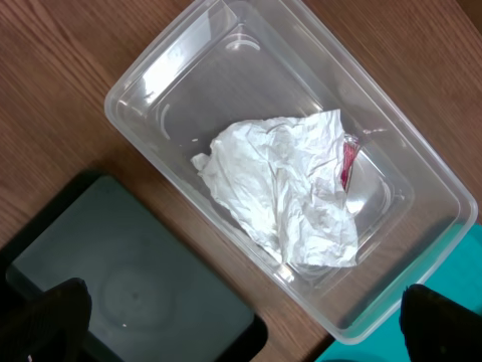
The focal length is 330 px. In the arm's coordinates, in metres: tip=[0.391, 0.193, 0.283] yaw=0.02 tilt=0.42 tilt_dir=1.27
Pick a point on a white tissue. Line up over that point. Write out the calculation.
White tissue: pixel (271, 167)
Spot straight below the gripper: (212, 199)
Error right in the picture ≈ 0.060 m
Error up in the picture ≈ 0.036 m
Picture right, in the arm's axes = (cos(yaw), sin(yaw)) = (cos(0.02), sin(0.02)) = (1.000, 0.020)
Picture up, in the arm's axes = (-sin(yaw), cos(yaw)) = (-0.020, 1.000)
Move = error right × picture right + error up × picture up = 0.060 × (1.000, 0.020) + 0.036 × (-0.020, 1.000) = (0.059, 0.037) m
New position = tip + move = (0.391, 0.193) + (0.059, 0.037) = (0.450, 0.230) m
Length of the move = √(0.059² + 0.037²) = 0.070 m
Lined up to begin with (within 0.02 m)? 0.070 ≥ 0.02, so no
